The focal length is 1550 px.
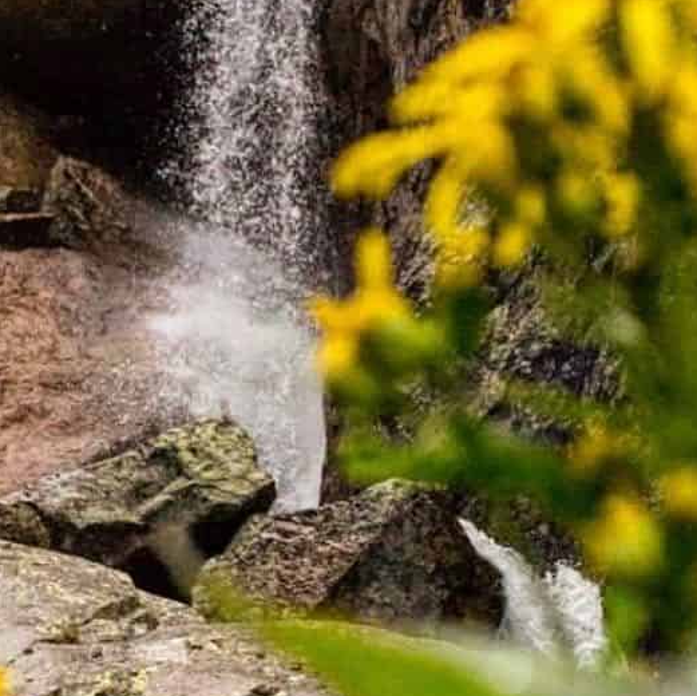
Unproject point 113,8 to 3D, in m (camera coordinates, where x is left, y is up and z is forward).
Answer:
(3.61, 5.20, 23.31)

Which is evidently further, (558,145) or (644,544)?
(558,145)

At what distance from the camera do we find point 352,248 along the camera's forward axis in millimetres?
21797

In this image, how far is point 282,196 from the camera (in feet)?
75.5

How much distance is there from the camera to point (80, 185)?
22.3 metres

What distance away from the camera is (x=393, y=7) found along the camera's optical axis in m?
18.4

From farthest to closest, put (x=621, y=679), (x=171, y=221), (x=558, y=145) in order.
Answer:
(x=171, y=221)
(x=558, y=145)
(x=621, y=679)

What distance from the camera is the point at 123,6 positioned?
23.3 metres

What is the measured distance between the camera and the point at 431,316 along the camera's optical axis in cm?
85

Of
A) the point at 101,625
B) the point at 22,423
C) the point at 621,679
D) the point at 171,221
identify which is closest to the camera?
the point at 621,679

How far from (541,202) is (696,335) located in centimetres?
10

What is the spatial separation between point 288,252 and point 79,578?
1292 centimetres

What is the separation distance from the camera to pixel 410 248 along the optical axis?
55.7 ft

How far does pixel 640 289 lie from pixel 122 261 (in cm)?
2125

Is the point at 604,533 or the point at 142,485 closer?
the point at 604,533

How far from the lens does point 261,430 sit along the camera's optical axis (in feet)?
63.1

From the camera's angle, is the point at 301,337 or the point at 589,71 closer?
the point at 589,71

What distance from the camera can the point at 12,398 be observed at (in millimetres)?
18852

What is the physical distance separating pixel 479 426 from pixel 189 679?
7.71m

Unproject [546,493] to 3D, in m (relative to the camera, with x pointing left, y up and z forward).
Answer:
(-0.10, -0.07, 0.76)

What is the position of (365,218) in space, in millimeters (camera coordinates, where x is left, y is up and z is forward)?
(-227, 1694, 20292)

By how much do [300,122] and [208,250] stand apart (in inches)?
93.5

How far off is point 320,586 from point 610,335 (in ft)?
31.8
